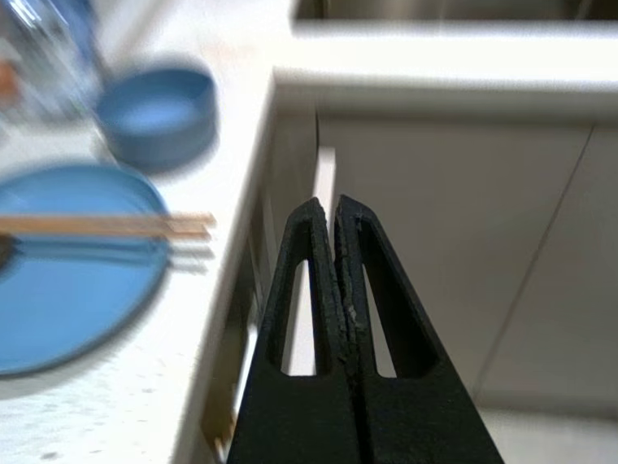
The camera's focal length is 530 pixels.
In this image, the depth of the point at (235, 197) is roughly 464 mm.
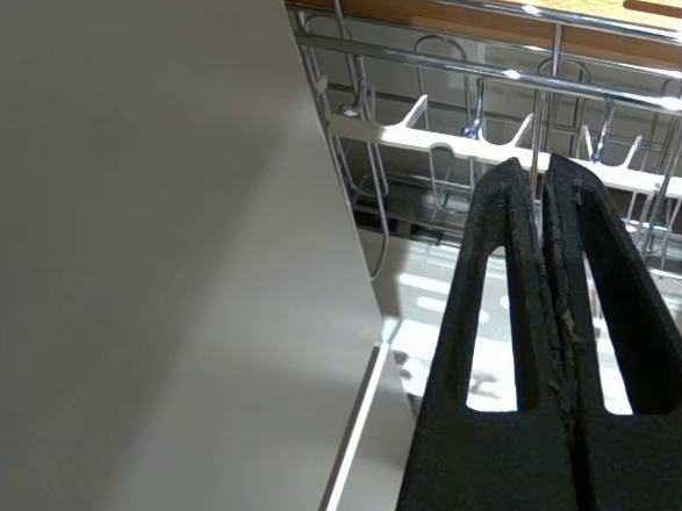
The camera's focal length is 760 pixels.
In this image, the depth of the point at (59, 402) is roughly 179 mm.
